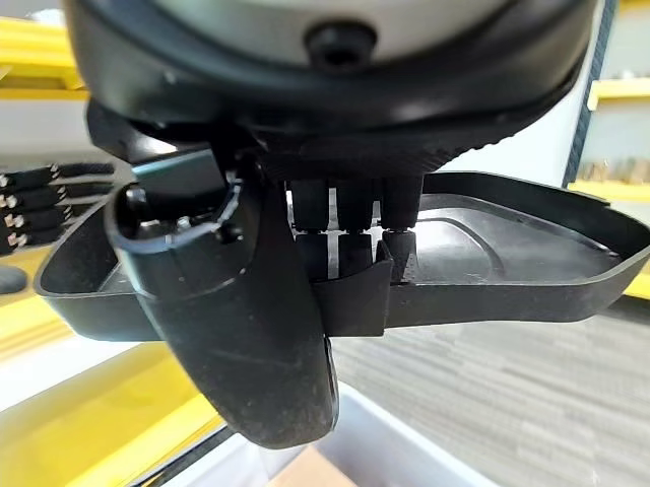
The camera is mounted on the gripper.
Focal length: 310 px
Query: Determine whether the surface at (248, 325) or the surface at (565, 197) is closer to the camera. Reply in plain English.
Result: Between the surface at (248, 325) and the surface at (565, 197), the lens is nearest to the surface at (248, 325).
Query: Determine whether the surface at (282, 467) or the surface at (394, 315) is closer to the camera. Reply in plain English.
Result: Between the surface at (282, 467) and the surface at (394, 315), the lens is nearest to the surface at (394, 315).
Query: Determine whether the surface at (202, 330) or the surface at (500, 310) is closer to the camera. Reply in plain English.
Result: Between the surface at (202, 330) and the surface at (500, 310), the lens is nearest to the surface at (202, 330).
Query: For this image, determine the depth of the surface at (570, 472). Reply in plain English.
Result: Seen from the camera, the surface at (570, 472) lies at a depth of 74.1 centimeters.
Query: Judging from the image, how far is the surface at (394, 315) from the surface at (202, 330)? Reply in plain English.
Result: The direct distance between the surface at (394, 315) and the surface at (202, 330) works out to 7.1 centimeters.
